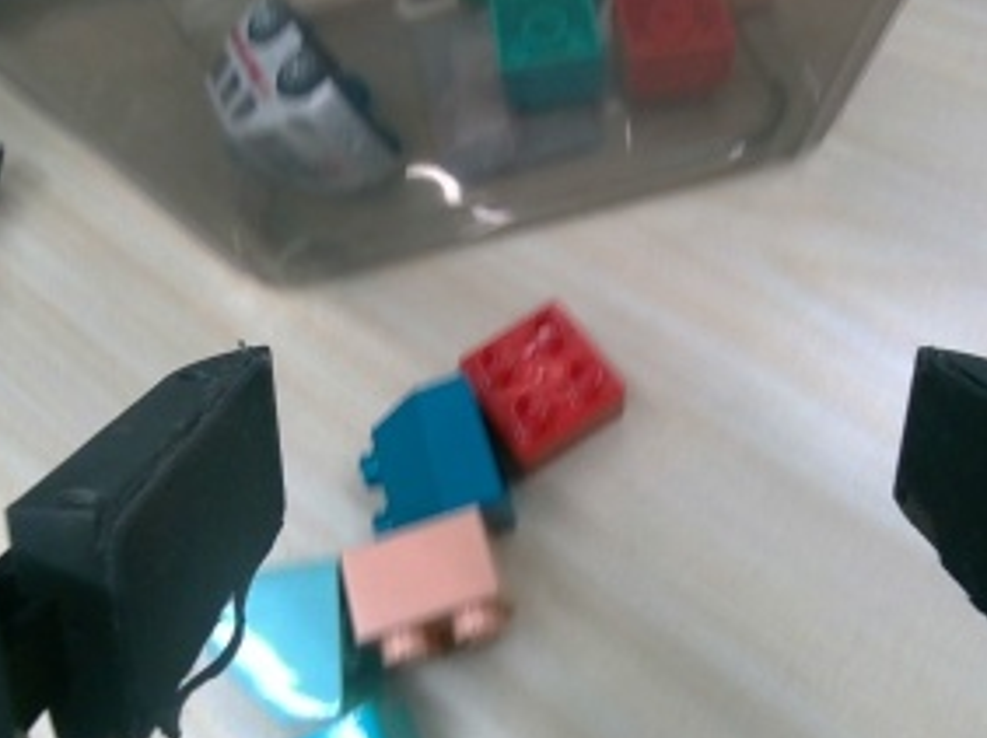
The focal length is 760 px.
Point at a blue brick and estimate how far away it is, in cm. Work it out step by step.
Location: (435, 449)
Edges: (413, 388), (441, 511)
Apparent span = sqrt((441 - 413)**2 + (511 - 388)**2) = 126 px
Real span ~ 3.0 cm
Distance = focal length * real span / apparent span = 760 * 3.0 / 126 = 18.1 cm
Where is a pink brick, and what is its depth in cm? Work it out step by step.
Location: (421, 578)
Edges: (350, 611), (495, 569)
Apparent span = sqrt((495 - 350)**2 + (611 - 569)**2) = 151 px
Real span ~ 3.2 cm
Distance = focal length * real span / apparent span = 760 * 3.2 / 151 = 16.1 cm
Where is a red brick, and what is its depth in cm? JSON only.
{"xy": [540, 379], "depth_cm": 19.1}
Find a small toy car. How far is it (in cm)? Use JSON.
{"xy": [299, 89], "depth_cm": 15.5}
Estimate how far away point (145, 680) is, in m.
0.064
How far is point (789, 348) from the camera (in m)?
0.208
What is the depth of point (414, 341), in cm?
22.1
